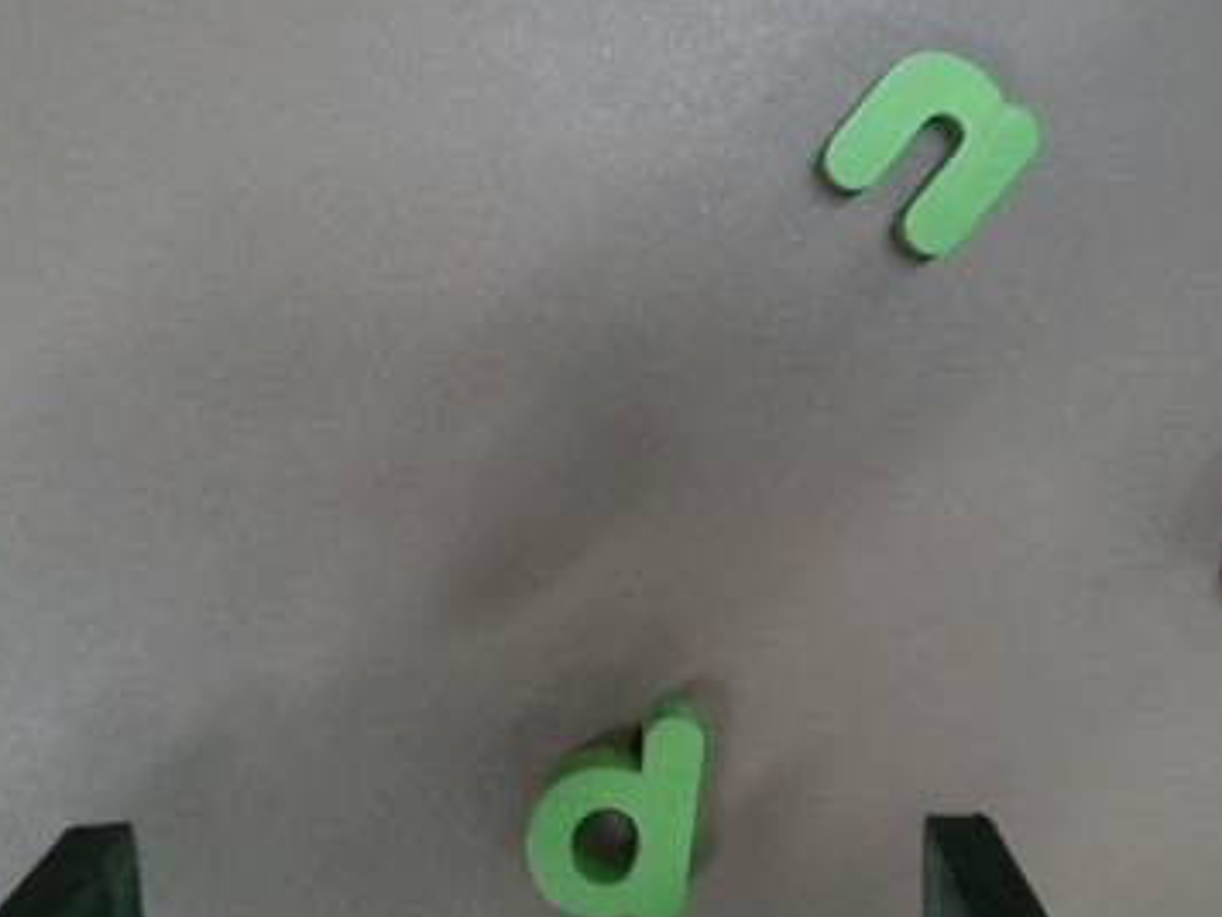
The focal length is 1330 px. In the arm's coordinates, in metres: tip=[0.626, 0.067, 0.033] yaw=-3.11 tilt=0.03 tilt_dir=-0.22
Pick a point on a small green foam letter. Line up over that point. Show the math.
Small green foam letter: pixel (602, 788)
Where the gripper would land: (555, 721)
Error right in the image ~ 0.008 m
Error up in the image ~ -0.007 m
Image right, in the arm's axes = (cos(yaw), sin(yaw)) = (cos(-3.11), sin(-3.11)) = (-1.000, -0.032)
Image up, in the arm's axes = (-sin(yaw), cos(yaw)) = (0.032, -1.000)
Move = error right * image right + error up * image up = 0.008 * (-1.000, -0.032) + (-0.007) * (0.032, -1.000) = (-0.008, 0.007) m
Goal = tip + move = (0.626, 0.067) + (-0.008, 0.007) = (0.618, 0.074) m
Distance to move = sqrt((-0.008)**2 + 0.007**2) = 0.011 m
Lined up before moving (within 0.02 m)? 0.011 < 0.02, so yes
